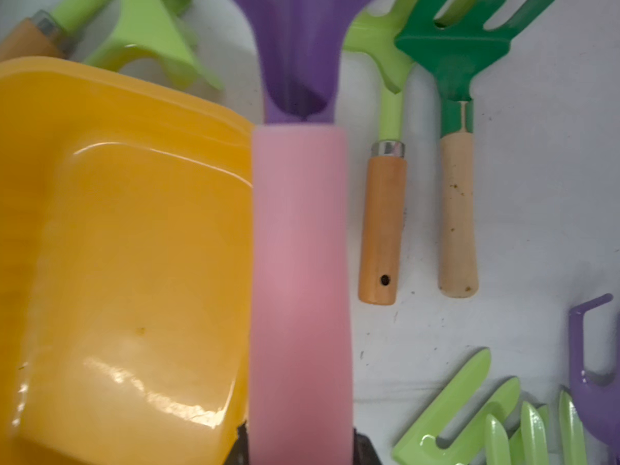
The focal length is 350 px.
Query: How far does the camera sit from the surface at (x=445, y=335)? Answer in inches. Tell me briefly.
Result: In this image, the depth of the surface at (x=445, y=335) is roughly 8.6 in.
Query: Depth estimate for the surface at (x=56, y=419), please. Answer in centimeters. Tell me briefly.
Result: The surface at (x=56, y=419) lies at roughly 20.5 cm from the camera.
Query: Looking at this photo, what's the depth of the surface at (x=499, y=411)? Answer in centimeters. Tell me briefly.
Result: The surface at (x=499, y=411) lies at roughly 21.6 cm from the camera.
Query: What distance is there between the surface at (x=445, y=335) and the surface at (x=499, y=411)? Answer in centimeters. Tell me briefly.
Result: A string stretched from the surface at (x=445, y=335) to the surface at (x=499, y=411) would measure 5.7 cm.
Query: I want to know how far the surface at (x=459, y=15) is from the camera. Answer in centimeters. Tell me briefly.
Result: Looking through the camera, the surface at (x=459, y=15) is about 20.1 cm away.
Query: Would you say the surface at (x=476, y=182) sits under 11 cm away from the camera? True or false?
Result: false
